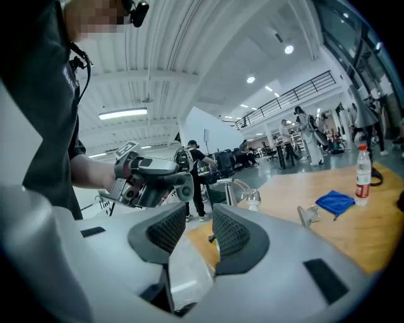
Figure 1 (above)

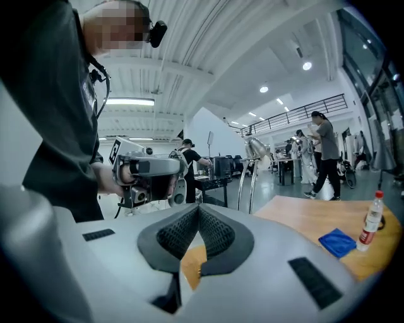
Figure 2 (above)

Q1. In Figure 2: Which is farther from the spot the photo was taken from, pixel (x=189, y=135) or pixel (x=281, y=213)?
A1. I think pixel (x=189, y=135).

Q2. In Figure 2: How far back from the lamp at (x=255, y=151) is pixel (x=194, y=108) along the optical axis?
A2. That's about 7.1 feet.

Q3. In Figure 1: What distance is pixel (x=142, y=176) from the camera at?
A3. Depth: 0.6 feet.

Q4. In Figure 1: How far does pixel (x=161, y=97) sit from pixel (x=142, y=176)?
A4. They're about 8.5 feet apart.

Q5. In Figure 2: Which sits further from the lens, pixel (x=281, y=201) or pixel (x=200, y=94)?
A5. My answer is pixel (x=200, y=94).

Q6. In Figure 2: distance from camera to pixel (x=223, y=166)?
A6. Around 12.0 feet.

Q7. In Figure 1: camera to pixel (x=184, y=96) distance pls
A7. The camera is 7.3 feet from pixel (x=184, y=96).

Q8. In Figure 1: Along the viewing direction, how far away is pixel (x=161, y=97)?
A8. Maybe 6.6 feet.

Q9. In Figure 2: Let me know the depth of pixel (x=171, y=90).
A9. Close to 6.1 feet.

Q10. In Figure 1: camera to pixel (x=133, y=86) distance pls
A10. Close to 4.6 feet.

